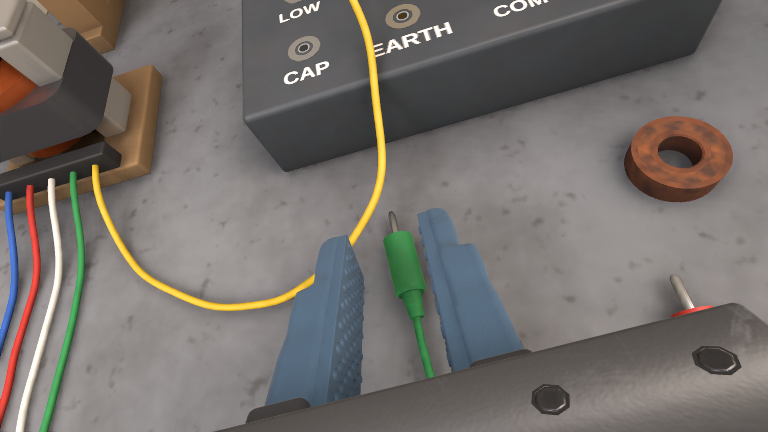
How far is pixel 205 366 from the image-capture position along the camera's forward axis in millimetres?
185

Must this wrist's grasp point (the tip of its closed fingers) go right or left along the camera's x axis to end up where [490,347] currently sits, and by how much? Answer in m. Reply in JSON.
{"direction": "right", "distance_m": 0.019}

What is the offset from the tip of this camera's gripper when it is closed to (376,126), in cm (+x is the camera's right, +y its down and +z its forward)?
(-0.5, -4.8, 2.2)

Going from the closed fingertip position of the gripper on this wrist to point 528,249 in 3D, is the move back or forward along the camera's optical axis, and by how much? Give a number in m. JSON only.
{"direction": "forward", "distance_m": 0.023}

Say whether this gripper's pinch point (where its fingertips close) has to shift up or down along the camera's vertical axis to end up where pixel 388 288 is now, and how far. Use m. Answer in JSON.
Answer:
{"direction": "down", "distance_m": 0.020}

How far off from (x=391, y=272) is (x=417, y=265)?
1.1cm

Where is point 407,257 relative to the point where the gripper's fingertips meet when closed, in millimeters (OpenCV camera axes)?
(8, 6, 20)

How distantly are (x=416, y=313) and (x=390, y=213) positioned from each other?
0.155 ft

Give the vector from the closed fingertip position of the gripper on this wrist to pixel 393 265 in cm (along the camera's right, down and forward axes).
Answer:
(0.2, 0.9, 2.1)

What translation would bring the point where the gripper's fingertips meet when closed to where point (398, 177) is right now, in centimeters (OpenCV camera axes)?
(0.5, -3.0, 5.4)

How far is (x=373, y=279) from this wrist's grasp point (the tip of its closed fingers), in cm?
3.8

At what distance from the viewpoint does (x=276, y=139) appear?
19.9 cm

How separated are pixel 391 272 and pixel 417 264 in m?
0.011

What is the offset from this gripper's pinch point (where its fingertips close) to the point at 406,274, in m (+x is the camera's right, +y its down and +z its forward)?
(0.007, 0.012, 0.017)

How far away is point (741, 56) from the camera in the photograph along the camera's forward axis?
0.634 feet

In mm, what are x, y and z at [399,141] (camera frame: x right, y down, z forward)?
(8, -38, 216)

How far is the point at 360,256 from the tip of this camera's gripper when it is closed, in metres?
0.042

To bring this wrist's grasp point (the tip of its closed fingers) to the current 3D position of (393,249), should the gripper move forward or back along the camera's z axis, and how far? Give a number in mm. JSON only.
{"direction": "forward", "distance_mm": 23}

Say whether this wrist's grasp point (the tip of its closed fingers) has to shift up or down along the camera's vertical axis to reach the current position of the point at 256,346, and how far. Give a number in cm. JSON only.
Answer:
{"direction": "down", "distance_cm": 4.6}

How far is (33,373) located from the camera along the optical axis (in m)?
0.201
